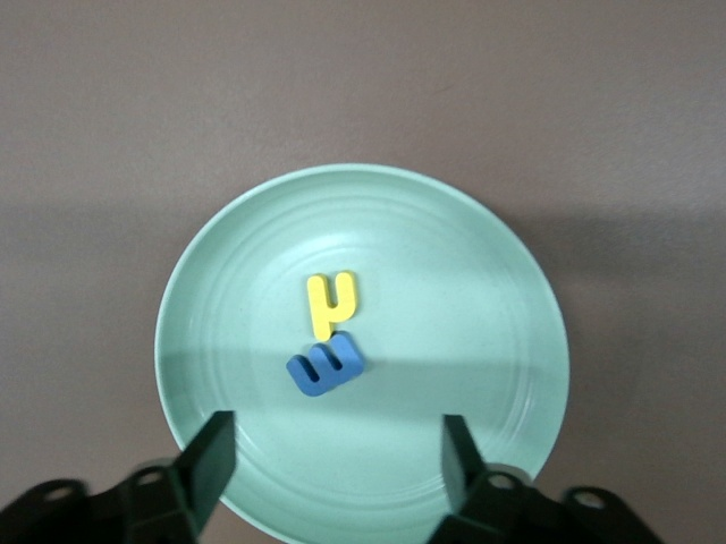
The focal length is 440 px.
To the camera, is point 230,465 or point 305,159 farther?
point 305,159

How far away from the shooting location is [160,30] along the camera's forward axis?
21.8 cm

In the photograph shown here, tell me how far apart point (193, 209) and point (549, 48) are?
0.630ft

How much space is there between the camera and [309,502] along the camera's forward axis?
0.240 m

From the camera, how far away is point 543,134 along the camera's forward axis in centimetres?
20.8

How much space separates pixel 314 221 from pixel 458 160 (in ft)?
0.252

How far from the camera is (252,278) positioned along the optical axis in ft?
0.748

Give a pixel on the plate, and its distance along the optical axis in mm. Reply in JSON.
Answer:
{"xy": [477, 307], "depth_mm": 218}

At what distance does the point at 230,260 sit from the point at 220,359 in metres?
0.056

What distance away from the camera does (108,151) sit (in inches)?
9.10

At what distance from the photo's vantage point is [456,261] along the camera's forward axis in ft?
0.703

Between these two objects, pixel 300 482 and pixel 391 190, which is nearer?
pixel 391 190

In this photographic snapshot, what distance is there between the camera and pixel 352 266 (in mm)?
224

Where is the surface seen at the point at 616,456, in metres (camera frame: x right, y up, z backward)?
(0.132, -0.095, -0.231)

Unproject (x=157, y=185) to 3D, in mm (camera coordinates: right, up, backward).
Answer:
(-111, 49, -232)

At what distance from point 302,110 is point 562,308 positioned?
164 millimetres

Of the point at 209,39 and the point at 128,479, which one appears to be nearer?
the point at 128,479

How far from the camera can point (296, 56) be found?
214 millimetres
